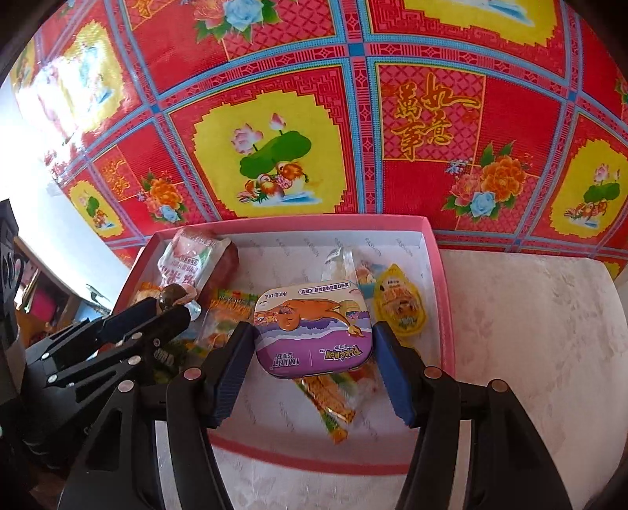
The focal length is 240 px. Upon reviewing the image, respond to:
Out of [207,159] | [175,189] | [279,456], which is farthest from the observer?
[175,189]

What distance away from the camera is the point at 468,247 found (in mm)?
185

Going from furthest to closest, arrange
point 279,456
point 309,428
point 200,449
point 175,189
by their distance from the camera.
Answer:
point 175,189 > point 309,428 > point 279,456 > point 200,449

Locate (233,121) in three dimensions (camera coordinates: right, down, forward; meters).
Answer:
(-0.054, -0.094, 0.135)

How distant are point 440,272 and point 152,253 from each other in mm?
277

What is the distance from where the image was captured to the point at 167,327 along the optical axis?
12.5 centimetres

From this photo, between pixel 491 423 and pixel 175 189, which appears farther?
pixel 175 189

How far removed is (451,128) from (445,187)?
0.046m

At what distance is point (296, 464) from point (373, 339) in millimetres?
81

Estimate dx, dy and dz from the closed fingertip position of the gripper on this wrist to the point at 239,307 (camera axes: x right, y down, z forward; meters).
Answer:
(-0.054, -0.004, 0.033)

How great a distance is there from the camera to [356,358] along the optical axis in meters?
0.103

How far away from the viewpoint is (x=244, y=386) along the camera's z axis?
147 mm

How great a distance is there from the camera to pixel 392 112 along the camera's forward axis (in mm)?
115

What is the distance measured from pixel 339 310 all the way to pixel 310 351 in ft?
0.081

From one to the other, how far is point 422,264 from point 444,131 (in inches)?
3.94

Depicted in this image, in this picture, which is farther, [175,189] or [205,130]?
[175,189]

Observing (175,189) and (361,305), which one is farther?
(175,189)

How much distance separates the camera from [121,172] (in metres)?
0.178

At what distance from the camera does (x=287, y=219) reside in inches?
7.79

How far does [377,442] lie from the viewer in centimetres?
11.1

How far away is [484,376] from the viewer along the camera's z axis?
11.9 centimetres

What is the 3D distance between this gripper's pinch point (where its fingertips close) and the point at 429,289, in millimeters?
86

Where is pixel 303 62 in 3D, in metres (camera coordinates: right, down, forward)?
(-0.006, -0.110, 0.099)

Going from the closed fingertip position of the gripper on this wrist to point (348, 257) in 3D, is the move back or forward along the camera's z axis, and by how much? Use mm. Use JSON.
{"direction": "forward", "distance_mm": 27}

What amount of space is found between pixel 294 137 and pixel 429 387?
0.153 metres

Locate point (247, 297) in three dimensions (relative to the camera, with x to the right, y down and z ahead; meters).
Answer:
(-0.049, 0.025, 0.169)

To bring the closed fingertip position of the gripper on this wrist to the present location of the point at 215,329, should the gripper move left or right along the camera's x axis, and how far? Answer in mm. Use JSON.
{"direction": "left", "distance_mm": 71}
